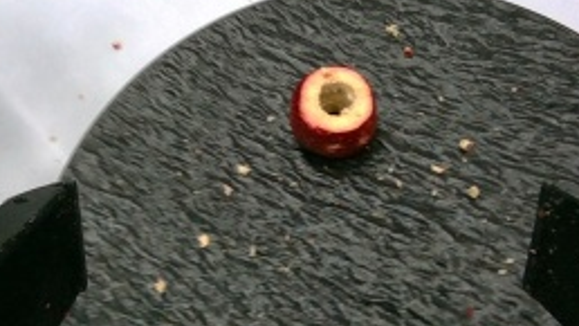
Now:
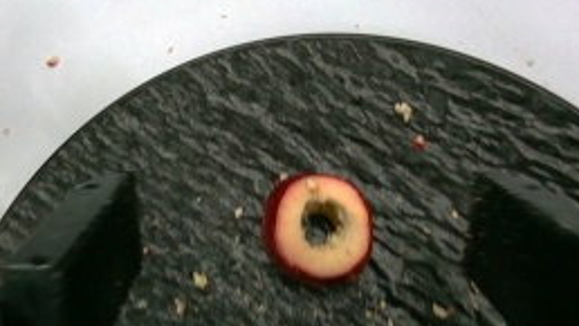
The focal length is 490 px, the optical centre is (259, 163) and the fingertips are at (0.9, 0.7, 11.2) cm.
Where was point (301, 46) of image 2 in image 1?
out of view
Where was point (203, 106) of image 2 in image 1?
[234, 48]
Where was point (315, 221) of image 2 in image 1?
[330, 102]
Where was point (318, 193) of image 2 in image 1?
[330, 77]
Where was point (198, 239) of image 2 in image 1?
[238, 141]
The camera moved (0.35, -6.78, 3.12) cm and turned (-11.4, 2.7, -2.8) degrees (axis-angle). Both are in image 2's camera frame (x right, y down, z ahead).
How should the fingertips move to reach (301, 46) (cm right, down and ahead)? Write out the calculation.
Same point in image 1: out of view, so can't triangulate
Depth by eye ~ 14.9 cm
Right of the camera = (x - centre x) * depth / focal length = (301 - 259) * 14.9 / 490 = 1.3 cm
Down from the camera = (y - centre y) * depth / focal length = (46 - 163) * 14.9 / 490 = -3.6 cm
Offset = (right, down, depth) - fingertips = (1.3, -3.6, 14.9) - (0.9, 0.7, 11.2) = (0.4, -4.3, 3.7) cm
Between the fingers? no
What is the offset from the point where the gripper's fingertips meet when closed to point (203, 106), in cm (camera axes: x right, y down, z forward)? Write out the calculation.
Same point in image 1: (234, 48)
Lens distortion: small
With the camera's turn undone = (234, 48) rotated by (11.4, -2.7, 2.8) degrees = (217, -64)
Disparity in y = -64 - 106 = -170 px
Pixels from centre = -64 - 163 = -227 px
Depth = (focal length * move down - pixels from centre * move ahead) / disparity = (490 * (-6.78) - (-227) * 3.12) / (-170) = (-3322.2 - (-708.24)) / (-170) = -2613.96 / (-170) = 15.4 cm
Right of the camera = (x - centre x) * depth / focal length = (203 - 259) * 15.4 / 490 = -1.8 cm
Down from the camera = (y - centre y) * depth / focal length = (106 - 163) * 15.4 / 490 = -1.8 cm
Offset = (right, down, depth) - fingertips = (-1.8, -1.8, 15.4) - (0.9, 0.7, 11.2) = (-2.7, -2.5, 4.2) cm
Between the fingers? no
